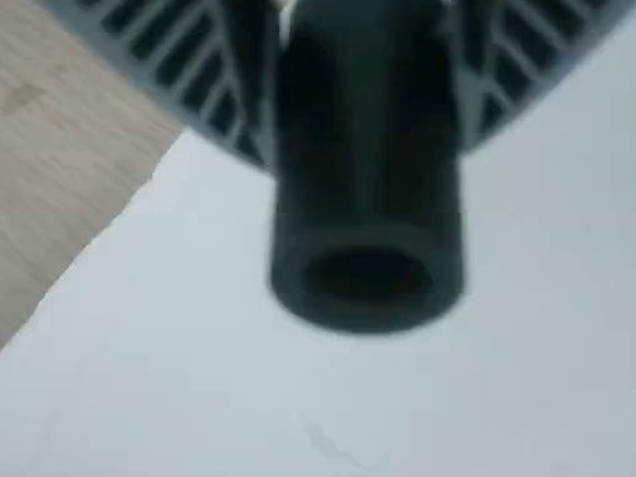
<question>the point at (476, 187) further from lens than the point at (480, 456)
True or false?</question>
<answer>False.</answer>
<question>Given 10 centimeters, is the point at (490, 276) nearer the camera than that? True or false?</question>
<answer>False.</answer>
<question>What's the distance to the point at (609, 78) from the camera position? Give it in cm. Roughly is fine. Number only.</question>
<answer>23</answer>
<question>Using depth, how far is the point at (480, 456) from the point at (287, 362)? Give it in cm. Roughly is fine. Number only.</question>
<answer>11</answer>
<question>how far away is the point at (287, 362) from the camera in this shot
Give it in cm. Roughly is fine. Number only.</question>
<answer>26</answer>
<question>Is the point at (498, 159) more distant from the camera than 55 centimeters? True or false?</question>
<answer>False.</answer>
<question>how far away is the point at (169, 319) from the camera in this shot
Give it in cm. Roughly is fine. Number only.</question>
<answer>25</answer>
